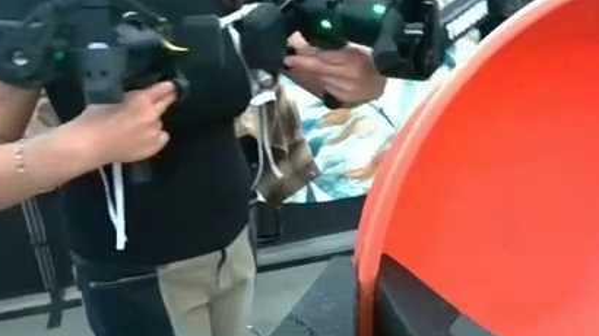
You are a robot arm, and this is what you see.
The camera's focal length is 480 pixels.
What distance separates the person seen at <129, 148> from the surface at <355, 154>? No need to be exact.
Around 1796mm.
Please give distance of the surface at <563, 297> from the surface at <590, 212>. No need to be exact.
Around 29mm.
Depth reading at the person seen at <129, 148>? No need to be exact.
Around 495mm.
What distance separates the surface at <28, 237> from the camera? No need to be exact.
Around 1827mm.
